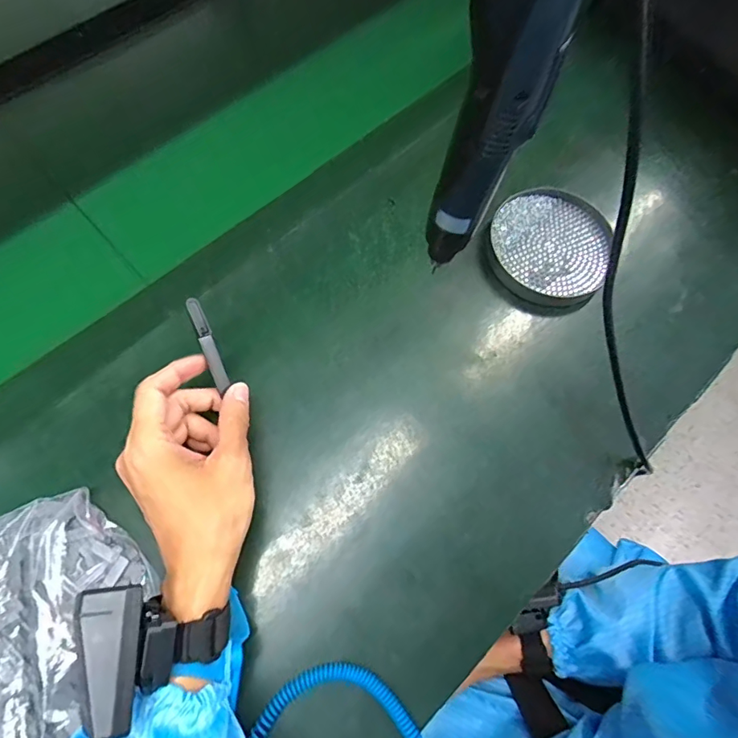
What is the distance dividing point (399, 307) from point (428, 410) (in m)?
0.10

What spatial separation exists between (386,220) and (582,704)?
475 millimetres

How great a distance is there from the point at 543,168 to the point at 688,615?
41.7 centimetres

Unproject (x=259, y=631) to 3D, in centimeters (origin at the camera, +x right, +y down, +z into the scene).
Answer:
(-7.5, 17.8, 32.6)

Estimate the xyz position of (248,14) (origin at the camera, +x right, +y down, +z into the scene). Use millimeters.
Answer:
(-152, -448, 608)

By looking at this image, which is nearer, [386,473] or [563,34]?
[563,34]

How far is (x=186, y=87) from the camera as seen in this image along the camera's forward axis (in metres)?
0.68

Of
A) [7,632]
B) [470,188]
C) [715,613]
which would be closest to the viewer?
[470,188]

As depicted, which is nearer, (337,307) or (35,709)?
(35,709)

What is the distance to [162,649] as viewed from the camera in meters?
0.26

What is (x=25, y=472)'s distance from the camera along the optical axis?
1.158 feet

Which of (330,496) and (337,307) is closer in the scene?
(330,496)

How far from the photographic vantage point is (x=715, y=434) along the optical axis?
1.23m

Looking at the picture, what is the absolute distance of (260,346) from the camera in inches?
15.80

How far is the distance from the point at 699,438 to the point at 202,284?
4.249ft

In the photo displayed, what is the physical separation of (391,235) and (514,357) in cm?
16.0

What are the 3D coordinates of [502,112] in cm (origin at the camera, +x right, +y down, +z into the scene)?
(5.9, -11.4, 21.3)

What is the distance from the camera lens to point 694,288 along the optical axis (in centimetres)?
44.3

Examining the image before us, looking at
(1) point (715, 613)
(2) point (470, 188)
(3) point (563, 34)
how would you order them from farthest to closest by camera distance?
(1) point (715, 613) → (2) point (470, 188) → (3) point (563, 34)

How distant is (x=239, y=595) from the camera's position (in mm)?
333

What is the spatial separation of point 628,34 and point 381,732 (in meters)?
0.73

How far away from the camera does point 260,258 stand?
42.9 centimetres

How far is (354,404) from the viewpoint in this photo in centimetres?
38.9
